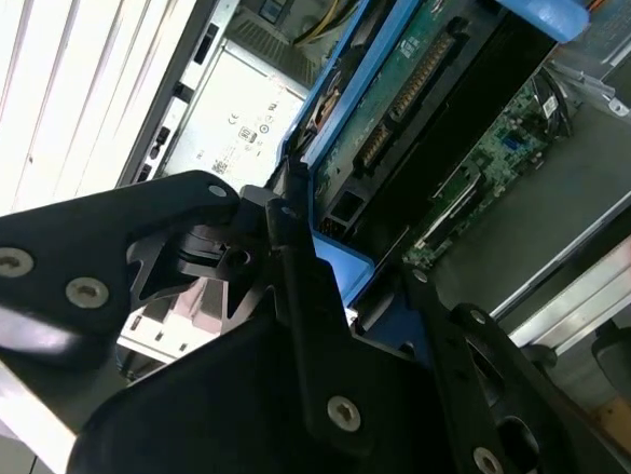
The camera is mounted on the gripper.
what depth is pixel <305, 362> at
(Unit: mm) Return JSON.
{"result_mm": 70}
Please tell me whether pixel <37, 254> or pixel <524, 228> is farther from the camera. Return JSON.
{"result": "pixel <524, 228>"}
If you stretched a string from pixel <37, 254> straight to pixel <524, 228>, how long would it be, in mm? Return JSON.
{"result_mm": 438}
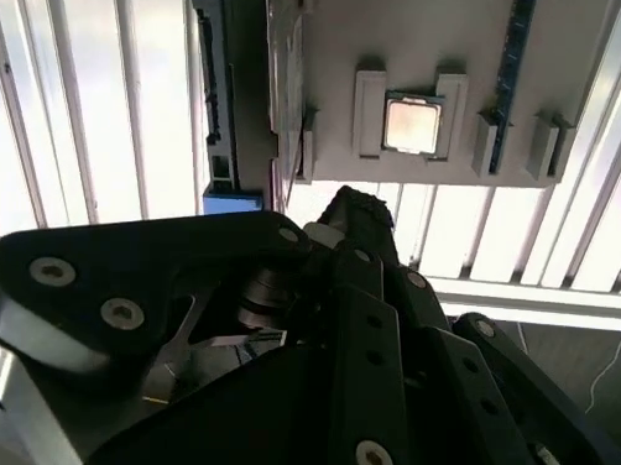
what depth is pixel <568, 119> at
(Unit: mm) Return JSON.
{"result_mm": 303}
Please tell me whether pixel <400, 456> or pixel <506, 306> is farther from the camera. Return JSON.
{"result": "pixel <506, 306>"}
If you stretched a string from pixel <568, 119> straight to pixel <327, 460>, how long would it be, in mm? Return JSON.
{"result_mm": 307}
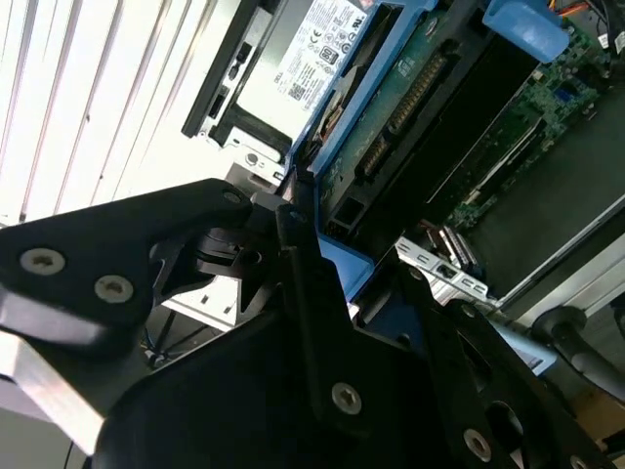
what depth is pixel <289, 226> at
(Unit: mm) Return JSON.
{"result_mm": 108}
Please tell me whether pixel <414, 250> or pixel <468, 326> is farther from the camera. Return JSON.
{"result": "pixel <414, 250>"}
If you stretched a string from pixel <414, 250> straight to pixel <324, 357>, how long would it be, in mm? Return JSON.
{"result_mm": 289}
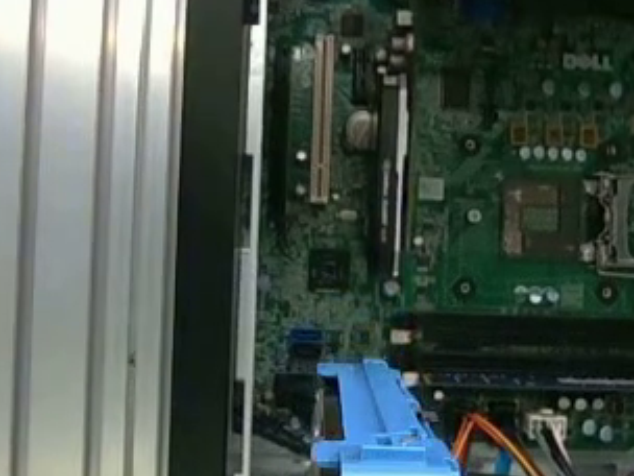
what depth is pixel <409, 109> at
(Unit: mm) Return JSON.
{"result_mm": 391}
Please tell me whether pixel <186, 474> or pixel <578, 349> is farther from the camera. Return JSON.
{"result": "pixel <578, 349>"}
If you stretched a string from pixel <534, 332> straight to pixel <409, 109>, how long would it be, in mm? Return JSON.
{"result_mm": 133}
